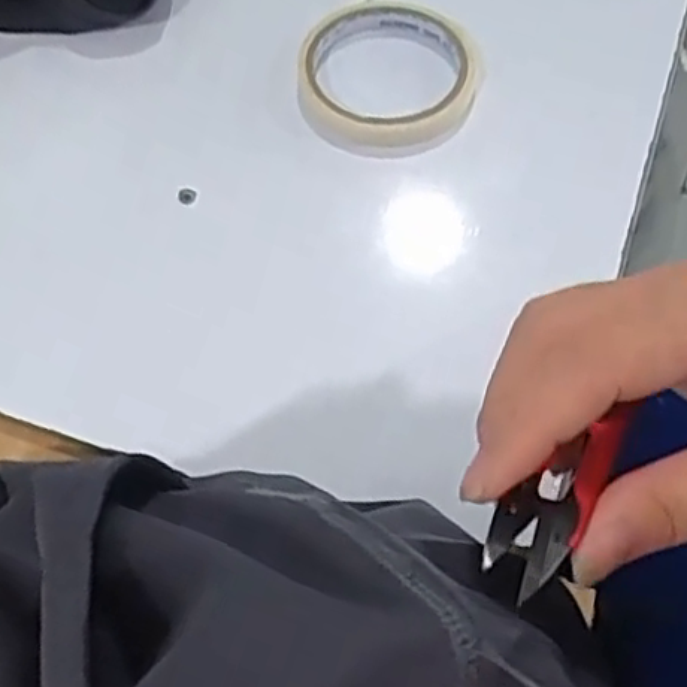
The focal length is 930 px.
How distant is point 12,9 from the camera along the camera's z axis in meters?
0.509

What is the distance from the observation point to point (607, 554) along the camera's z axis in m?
0.216

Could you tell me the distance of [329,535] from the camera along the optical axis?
0.229 metres

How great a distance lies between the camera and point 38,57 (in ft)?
1.660

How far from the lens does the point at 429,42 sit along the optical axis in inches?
20.06

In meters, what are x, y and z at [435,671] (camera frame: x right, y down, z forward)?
(0.020, 0.070, 0.200)

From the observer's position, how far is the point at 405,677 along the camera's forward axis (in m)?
0.200

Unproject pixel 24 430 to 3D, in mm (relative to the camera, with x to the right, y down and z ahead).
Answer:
(-140, 38, 424)

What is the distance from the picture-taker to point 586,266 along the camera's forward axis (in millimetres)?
1415

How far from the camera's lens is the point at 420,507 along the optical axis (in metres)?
0.360

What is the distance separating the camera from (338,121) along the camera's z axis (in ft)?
1.550

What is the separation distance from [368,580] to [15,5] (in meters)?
0.418

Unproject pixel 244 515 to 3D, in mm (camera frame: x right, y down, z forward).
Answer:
(-25, 45, 246)

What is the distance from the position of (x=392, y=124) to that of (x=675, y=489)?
291 mm
